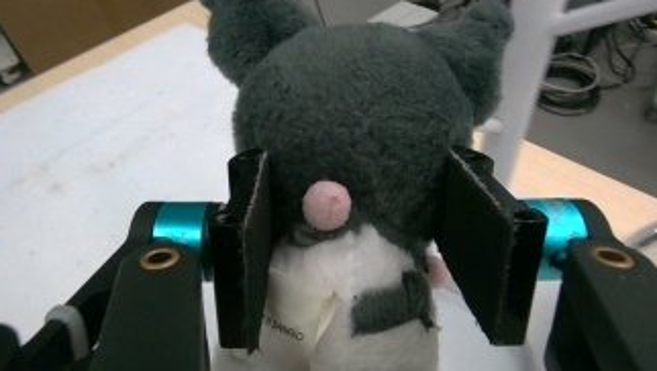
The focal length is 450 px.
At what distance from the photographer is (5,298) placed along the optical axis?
33.4cm

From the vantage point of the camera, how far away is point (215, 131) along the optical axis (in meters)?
0.445

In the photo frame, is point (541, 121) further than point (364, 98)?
Yes

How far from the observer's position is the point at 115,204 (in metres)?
0.389

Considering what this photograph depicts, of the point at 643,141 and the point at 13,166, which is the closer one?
the point at 13,166

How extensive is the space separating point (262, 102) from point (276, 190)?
17mm

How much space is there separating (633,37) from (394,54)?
6.339 feet

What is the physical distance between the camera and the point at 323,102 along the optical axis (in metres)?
0.080

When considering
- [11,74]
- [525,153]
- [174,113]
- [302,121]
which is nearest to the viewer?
[302,121]

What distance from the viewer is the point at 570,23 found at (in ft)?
0.568

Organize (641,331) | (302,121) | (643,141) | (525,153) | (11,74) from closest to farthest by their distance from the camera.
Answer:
(641,331), (302,121), (525,153), (643,141), (11,74)

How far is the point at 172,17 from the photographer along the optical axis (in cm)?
65.4

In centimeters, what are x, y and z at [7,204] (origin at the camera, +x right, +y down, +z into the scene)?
(-30.1, 1.8, 40.1)

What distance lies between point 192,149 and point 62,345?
1.260 feet

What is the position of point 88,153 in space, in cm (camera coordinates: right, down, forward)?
(-24.4, -3.2, 43.9)

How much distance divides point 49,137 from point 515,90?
465 mm

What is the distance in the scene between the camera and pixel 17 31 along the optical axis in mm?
1575

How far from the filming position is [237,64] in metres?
0.098

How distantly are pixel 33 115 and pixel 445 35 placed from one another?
1.760 ft

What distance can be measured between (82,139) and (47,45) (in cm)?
154.6

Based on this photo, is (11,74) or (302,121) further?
(11,74)

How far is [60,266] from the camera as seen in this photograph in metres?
0.351

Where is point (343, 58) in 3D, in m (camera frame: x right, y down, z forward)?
(0.003, -0.024, 0.083)
